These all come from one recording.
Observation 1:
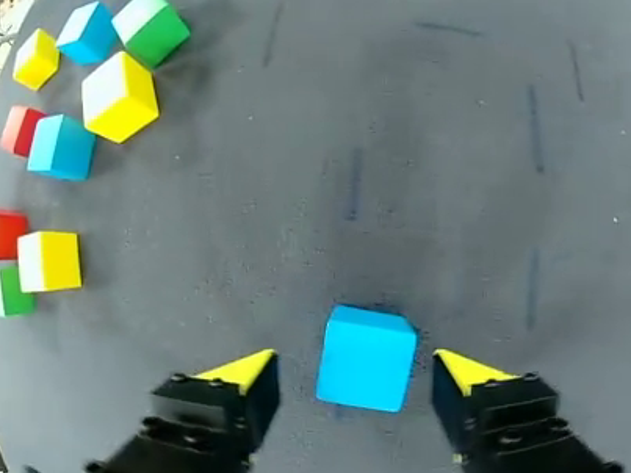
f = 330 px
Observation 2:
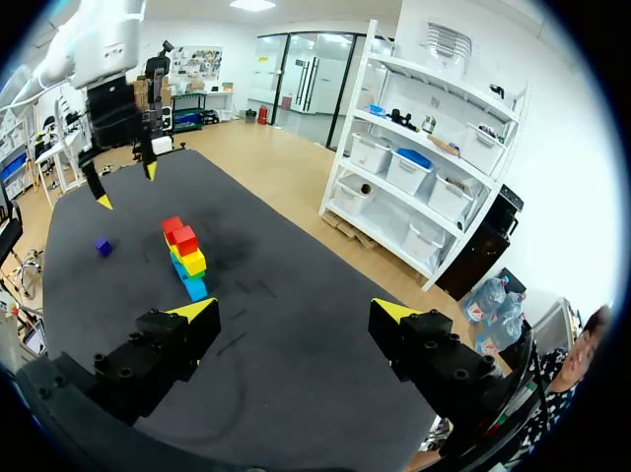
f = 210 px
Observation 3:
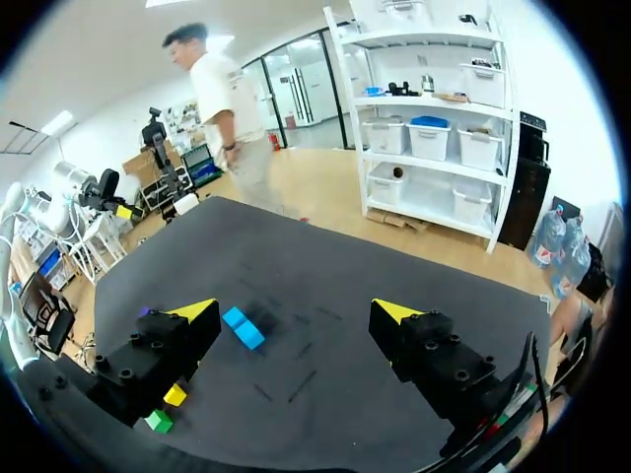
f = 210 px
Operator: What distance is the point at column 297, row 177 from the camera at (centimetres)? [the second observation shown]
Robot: 232.5 centimeters.
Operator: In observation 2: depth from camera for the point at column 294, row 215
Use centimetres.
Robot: 176.5 centimeters.
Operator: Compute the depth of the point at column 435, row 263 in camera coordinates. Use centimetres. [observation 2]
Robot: 136.9 centimeters.
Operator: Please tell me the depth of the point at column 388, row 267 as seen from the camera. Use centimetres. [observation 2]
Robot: 148.0 centimeters.
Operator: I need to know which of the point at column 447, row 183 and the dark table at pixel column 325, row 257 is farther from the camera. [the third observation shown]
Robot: The point at column 447, row 183.
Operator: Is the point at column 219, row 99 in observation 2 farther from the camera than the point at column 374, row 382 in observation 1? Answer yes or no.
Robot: Yes.
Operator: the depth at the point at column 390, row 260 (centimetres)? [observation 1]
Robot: 13.0 centimeters.
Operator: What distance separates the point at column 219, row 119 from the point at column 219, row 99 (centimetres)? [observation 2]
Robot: 46.5 centimeters.
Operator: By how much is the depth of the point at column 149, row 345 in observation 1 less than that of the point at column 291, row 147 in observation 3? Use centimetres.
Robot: 390.0 centimeters.
